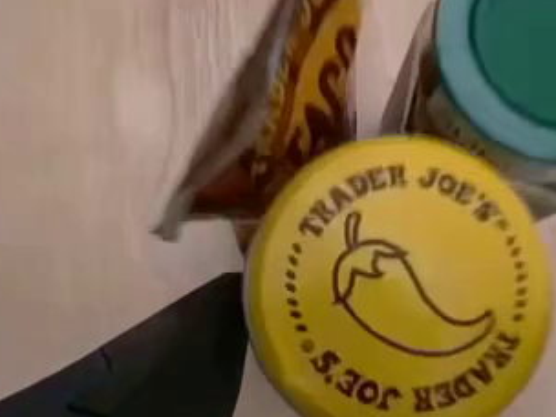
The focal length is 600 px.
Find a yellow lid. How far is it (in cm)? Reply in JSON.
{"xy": [399, 291], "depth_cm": 8.5}
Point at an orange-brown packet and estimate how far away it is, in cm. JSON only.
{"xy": [282, 119], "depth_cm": 8.5}
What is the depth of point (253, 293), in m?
0.083
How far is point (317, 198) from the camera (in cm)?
8.5
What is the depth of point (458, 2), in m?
0.099
